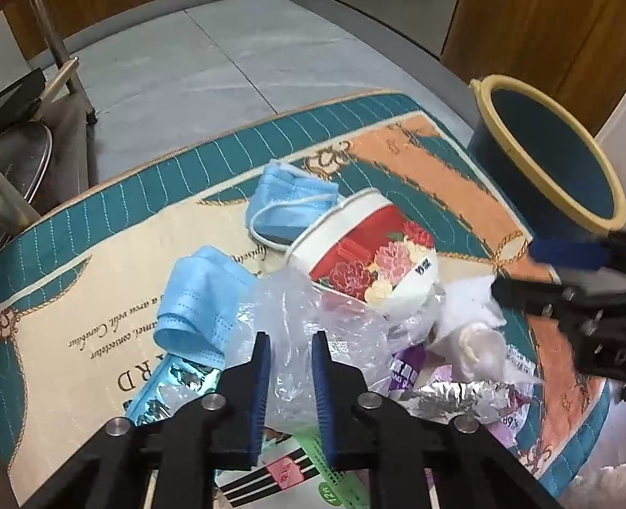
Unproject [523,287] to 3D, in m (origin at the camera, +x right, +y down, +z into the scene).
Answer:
(0.105, 0.015, 0.129)

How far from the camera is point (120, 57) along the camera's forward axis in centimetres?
79.0

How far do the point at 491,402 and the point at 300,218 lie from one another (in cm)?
15.2

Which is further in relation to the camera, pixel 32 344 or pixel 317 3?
pixel 317 3

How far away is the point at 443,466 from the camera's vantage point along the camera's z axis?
6.0cm

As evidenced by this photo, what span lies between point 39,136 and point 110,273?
0.982ft

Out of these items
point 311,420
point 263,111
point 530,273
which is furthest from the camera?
point 263,111

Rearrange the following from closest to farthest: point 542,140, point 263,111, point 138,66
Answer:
1. point 542,140
2. point 263,111
3. point 138,66

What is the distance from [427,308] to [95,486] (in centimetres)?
16.8

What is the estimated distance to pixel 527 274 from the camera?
0.718ft

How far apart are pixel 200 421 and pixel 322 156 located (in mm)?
233

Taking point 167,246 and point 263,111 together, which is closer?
point 167,246

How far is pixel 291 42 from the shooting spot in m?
0.818

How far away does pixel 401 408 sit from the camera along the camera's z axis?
0.074 meters

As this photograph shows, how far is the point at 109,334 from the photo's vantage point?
175mm

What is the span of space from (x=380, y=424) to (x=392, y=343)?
0.083 metres

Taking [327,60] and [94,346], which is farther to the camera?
[327,60]

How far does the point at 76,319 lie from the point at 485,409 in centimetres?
26.2

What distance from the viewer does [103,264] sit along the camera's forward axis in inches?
7.77

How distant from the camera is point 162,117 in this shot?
61.5 centimetres

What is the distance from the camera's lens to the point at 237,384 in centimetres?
8.6

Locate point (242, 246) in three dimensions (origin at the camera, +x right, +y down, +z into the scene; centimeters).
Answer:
(-4.9, -0.6, 21.6)

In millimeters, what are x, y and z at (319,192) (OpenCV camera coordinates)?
(4, -41, 204)
